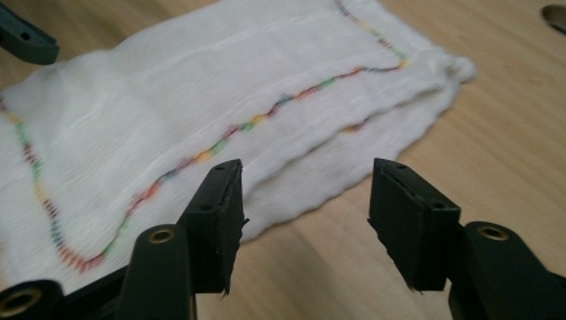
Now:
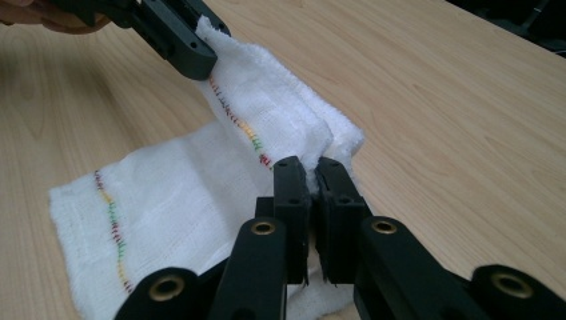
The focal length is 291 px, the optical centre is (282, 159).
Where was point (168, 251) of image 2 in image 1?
[94, 165]
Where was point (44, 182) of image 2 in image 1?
out of view
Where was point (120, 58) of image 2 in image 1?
out of view
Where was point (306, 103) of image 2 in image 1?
moved
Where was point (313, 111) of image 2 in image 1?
moved
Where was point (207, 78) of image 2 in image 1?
moved
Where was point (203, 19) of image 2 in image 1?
moved
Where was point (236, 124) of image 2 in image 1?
moved
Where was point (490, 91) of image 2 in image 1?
out of view
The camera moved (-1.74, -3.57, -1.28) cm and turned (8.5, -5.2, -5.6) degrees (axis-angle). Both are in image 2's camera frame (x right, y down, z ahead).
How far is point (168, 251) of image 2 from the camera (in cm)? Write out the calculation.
Match in image 1: (94, 165)
Lens distortion: small
With the camera's turn undone = (94, 165) rotated by (-8.5, 5.2, 5.6) degrees = (126, 191)
Disparity in y = 191 - 251 = -60 px
Pixels from centre = 191 - 159 = 32 px
Depth = (focal length * move down - pixels from centre * move ahead) / disparity = (291 * (-3.57) - 32 * (-1.28)) / (-60) = (-1038.87 - (-40.96)) / (-60) = -997.91 / (-60) = 16.6 cm
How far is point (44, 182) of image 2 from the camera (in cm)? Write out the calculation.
Match in image 1: out of view, so can't triangulate
Depth by eye: about 18.6 cm
